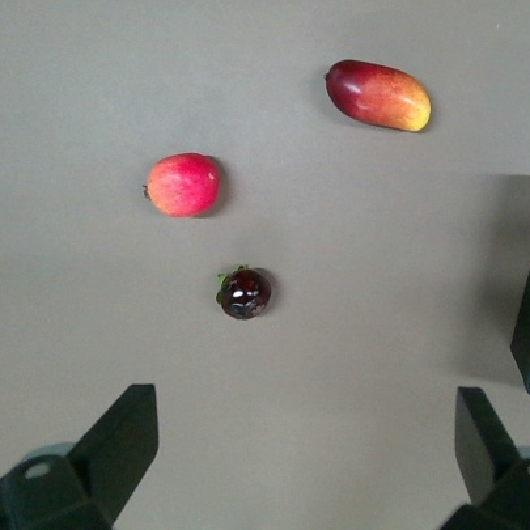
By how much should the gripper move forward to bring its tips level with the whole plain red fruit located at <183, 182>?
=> Roughly 40.4cm
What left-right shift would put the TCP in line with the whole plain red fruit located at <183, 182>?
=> Left 16.1cm
